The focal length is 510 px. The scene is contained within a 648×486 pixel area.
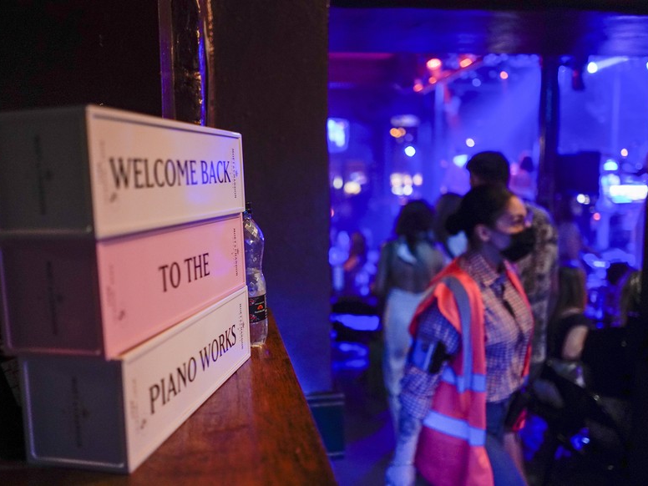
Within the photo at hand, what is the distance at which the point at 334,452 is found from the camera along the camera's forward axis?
2588mm

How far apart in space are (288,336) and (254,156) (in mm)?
871

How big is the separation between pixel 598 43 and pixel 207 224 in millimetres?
3181

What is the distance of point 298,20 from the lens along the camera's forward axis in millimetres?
2289

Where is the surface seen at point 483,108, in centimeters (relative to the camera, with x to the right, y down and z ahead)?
(376, -317, 1213)

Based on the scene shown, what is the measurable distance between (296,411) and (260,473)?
209 millimetres

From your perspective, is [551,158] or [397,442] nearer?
[397,442]

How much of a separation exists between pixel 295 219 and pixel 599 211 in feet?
23.4

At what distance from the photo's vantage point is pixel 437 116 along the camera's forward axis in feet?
39.7

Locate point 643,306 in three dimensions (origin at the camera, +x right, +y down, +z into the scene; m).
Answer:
(1.95, 0.39, 3.16)

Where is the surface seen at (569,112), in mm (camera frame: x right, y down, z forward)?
(4486, -2393, 9438)

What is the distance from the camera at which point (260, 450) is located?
0.89m

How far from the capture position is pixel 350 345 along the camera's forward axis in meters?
6.45

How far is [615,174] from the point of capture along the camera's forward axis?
25.7 feet

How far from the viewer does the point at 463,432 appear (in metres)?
2.31

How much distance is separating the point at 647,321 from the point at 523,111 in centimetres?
961

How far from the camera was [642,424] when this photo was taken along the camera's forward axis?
319 cm

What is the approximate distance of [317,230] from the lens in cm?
243

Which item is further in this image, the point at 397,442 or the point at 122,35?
the point at 397,442

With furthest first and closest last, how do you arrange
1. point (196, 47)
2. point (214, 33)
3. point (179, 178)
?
point (214, 33)
point (196, 47)
point (179, 178)

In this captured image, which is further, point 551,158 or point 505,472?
point 551,158

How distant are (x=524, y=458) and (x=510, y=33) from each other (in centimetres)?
304

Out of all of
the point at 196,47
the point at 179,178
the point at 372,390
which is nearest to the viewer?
the point at 179,178
